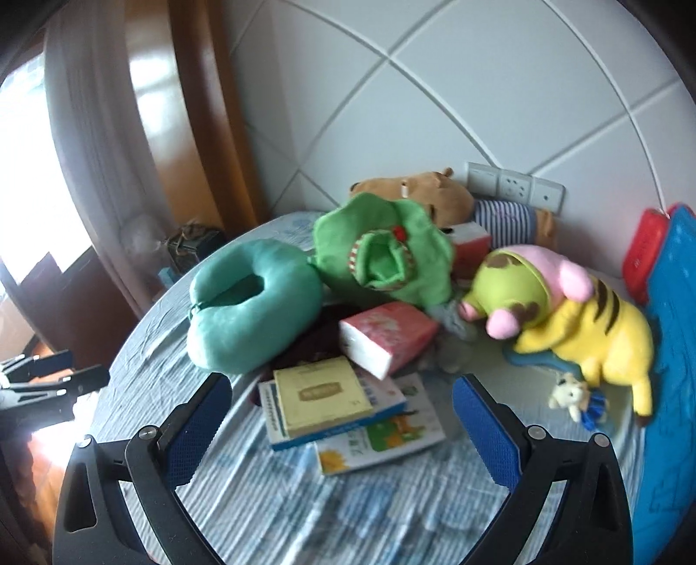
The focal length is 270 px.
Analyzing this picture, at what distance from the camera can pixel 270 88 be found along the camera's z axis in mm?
567

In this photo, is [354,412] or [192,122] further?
[192,122]

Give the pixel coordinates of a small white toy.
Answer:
(570,396)

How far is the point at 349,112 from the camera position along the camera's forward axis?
0.558 meters

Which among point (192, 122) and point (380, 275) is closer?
point (380, 275)

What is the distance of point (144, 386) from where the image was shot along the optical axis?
388mm

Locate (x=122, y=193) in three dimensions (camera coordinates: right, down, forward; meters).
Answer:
(-1.221, -0.568, 1.025)

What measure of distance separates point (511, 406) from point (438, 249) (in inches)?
9.90

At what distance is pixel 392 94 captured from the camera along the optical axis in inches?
19.17

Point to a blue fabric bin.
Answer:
[670, 347]

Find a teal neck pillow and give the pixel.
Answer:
(247, 299)

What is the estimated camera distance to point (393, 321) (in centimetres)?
34.6

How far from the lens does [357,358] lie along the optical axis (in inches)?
13.45

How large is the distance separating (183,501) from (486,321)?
0.554 m

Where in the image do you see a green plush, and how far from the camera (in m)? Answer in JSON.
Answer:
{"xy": [386, 257], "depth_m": 0.375}

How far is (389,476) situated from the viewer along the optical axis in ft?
0.879

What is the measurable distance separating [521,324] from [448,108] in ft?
1.606

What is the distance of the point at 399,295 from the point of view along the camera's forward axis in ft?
1.295

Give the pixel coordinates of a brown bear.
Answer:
[417, 195]

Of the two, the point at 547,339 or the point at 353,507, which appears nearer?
the point at 353,507

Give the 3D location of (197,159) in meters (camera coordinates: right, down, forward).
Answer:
(-0.441, -0.417, 0.652)

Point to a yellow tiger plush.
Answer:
(596, 330)

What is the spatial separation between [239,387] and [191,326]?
12.5 cm
